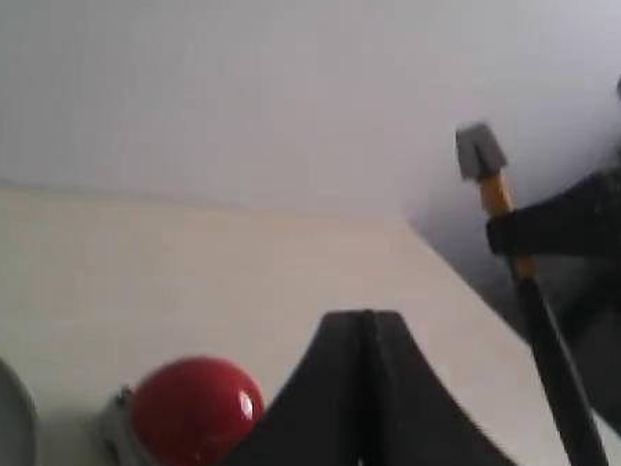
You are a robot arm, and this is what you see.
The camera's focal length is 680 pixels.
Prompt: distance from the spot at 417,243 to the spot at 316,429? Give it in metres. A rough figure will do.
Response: About 0.98 m.

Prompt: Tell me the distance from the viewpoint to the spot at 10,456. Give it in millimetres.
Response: 396 mm from the camera.

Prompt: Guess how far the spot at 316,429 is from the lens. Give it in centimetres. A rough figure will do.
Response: About 8 cm from the camera.

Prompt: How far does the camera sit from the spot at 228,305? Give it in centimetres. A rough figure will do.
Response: It's roughly 64 cm from the lens.

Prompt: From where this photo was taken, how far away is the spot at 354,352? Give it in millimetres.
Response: 99 mm from the camera.

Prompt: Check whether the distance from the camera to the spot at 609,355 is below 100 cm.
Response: No

